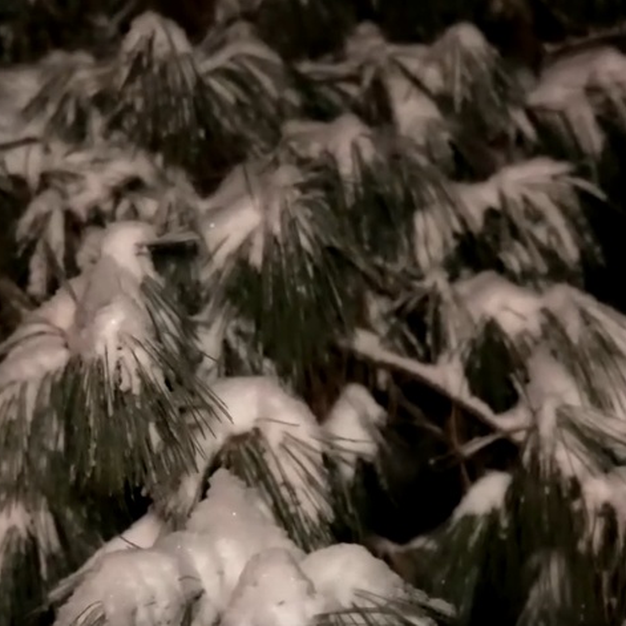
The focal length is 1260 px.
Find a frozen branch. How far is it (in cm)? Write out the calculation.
Pixel: (440, 384)
Endpoints: (355, 336), (524, 431)
Size in the image = √((524 − 355)² + (431 − 336)²) = 194 px
Physical size ≈ 12.0 cm
Distance = focal length × physical size / size in the image = 1260 × 12.0 / 194 = 77.9 cm
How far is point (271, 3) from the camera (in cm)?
88.7
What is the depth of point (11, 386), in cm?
64.9
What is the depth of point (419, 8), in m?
0.912
